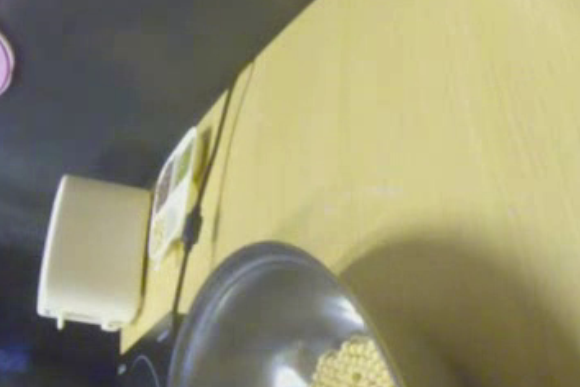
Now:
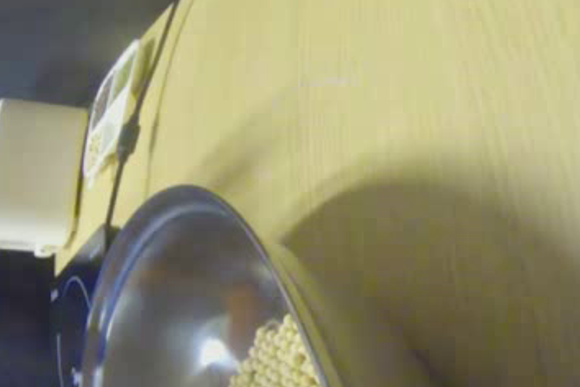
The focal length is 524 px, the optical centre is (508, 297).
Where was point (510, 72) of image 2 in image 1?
[534, 182]
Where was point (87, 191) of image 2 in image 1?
[153, 273]
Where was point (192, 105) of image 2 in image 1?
[249, 198]
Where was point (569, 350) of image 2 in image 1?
out of view
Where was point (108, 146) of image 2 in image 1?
[173, 232]
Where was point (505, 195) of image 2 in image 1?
[534, 301]
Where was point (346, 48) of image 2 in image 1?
[388, 153]
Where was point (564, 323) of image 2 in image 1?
out of view
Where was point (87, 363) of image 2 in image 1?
out of view
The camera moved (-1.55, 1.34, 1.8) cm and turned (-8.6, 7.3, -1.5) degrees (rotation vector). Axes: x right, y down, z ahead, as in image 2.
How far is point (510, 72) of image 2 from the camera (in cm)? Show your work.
In image 1: (534, 182)
Lens distortion: too large to triangulate
Depth ≈ 19.8 cm
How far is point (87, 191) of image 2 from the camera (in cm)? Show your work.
In image 1: (153, 273)
Lens distortion: too large to triangulate
Depth ≈ 52.5 cm
